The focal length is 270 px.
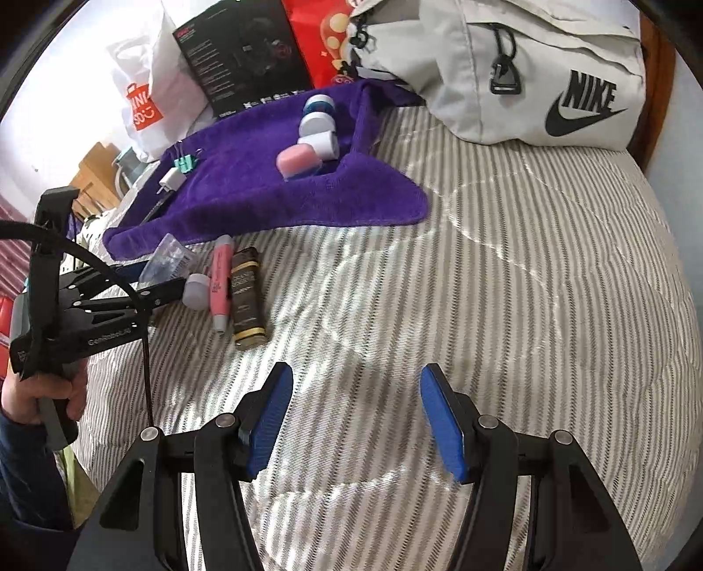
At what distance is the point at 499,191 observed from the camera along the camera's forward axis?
18.2 centimetres

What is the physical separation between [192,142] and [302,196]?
320mm

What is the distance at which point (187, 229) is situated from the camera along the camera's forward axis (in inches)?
8.44

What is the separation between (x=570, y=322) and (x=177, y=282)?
11.52 inches

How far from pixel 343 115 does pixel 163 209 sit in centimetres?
25.7

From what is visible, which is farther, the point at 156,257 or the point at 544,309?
the point at 156,257

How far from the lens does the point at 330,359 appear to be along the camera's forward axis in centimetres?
15.3

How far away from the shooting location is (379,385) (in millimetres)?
141

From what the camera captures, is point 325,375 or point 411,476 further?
point 325,375

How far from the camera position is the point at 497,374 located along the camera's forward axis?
0.129m

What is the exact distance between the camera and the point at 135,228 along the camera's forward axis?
0.731 feet

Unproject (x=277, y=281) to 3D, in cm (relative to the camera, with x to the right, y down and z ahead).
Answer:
(-5.7, -1.3, 18.7)

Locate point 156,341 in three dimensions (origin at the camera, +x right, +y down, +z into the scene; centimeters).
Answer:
(-17.8, 3.8, 19.0)

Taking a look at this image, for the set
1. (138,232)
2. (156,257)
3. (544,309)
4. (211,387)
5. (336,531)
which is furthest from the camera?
(138,232)

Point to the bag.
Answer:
(548, 66)

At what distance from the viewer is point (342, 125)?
25.7 cm

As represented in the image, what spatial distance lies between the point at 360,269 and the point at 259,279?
7.4 centimetres

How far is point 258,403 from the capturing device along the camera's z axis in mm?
80
